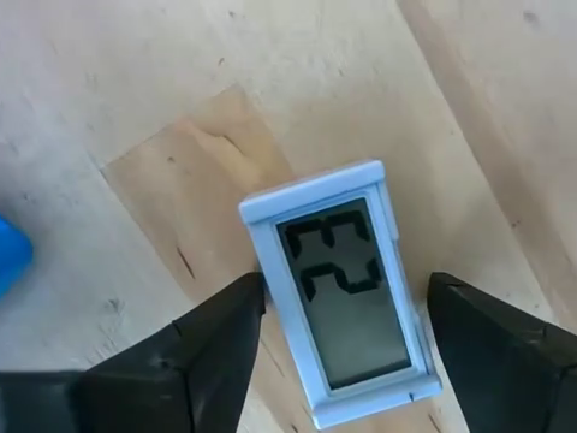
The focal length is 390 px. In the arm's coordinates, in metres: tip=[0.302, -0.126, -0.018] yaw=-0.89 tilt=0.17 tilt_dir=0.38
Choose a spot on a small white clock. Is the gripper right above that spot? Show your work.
Small white clock: pixel (321, 224)
Where the gripper would land: (348, 288)
Error right in the picture ≈ -0.008 m
Error up in the picture ≈ 0.021 m
Picture right, in the arm's axes = (cos(yaw), sin(yaw)) = (cos(-0.89), sin(-0.89)) = (0.629, -0.777)
Picture up, in the arm's axes = (-sin(yaw), cos(yaw)) = (0.777, 0.629)
Move = error right * picture right + error up * picture up = -0.008 * (0.629, -0.777) + 0.021 * (0.777, 0.629) = (0.011, 0.019) m
Target = tip + move = (0.302, -0.126) + (0.011, 0.019) = (0.313, -0.107) m
Length of the move = sqrt(0.011^2 + 0.019^2) = 0.022 m
Lined up (within 0.02 m)? 0.022 >= 0.02, so no
